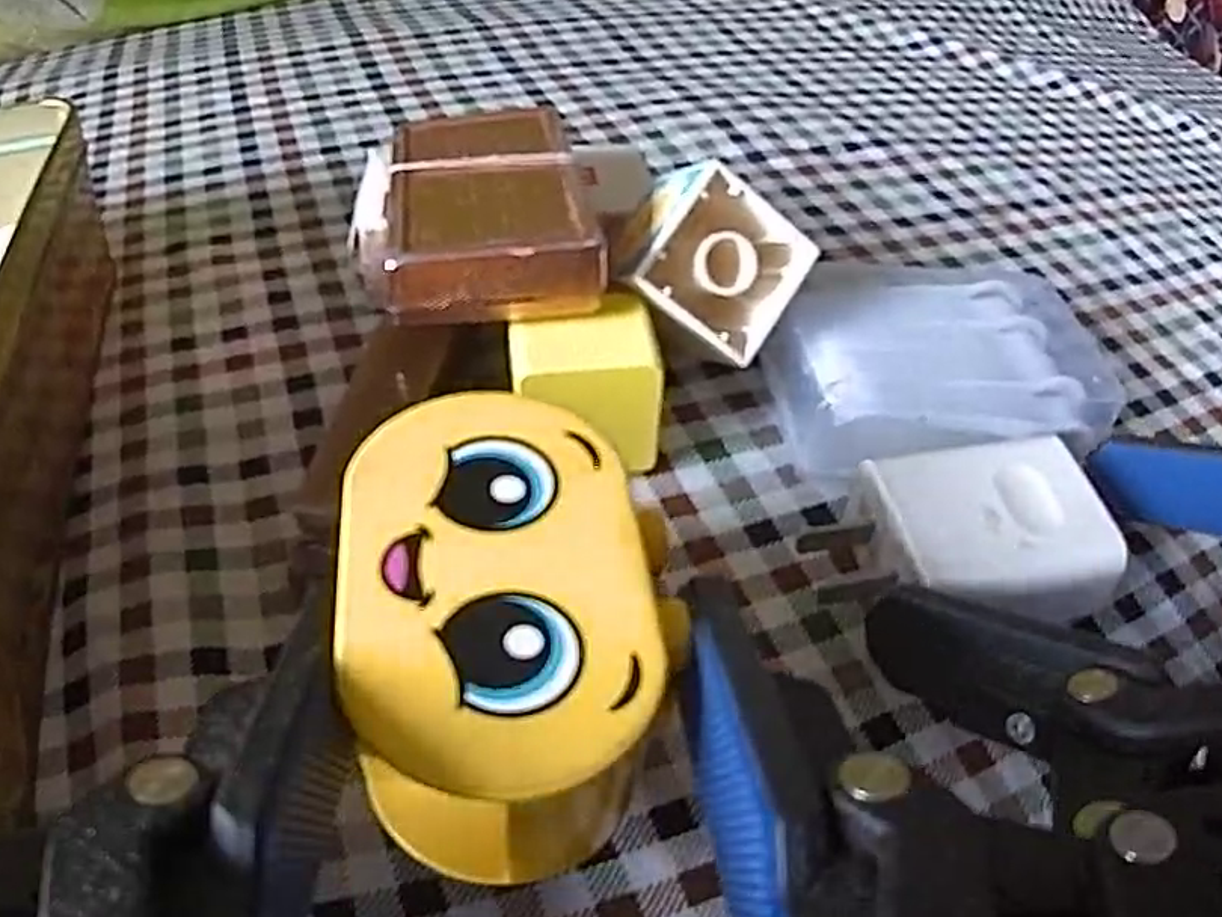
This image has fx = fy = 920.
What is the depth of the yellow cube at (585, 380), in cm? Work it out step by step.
True size ~ 3.0 cm
Opposite edges: (507, 380), (664, 380)
Size in pixels = 664 - 507 = 157 px
Distance from the camera = focal length * true size / size in pixels = 920 * 3.0 / 157 = 17.6 cm
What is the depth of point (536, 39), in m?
0.39
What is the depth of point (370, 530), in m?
0.11
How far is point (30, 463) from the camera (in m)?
0.16
